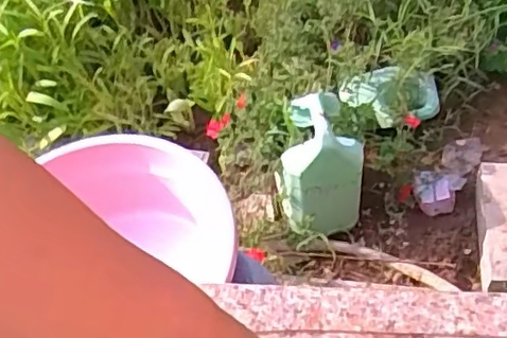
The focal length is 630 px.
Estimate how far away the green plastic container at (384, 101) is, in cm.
149.8
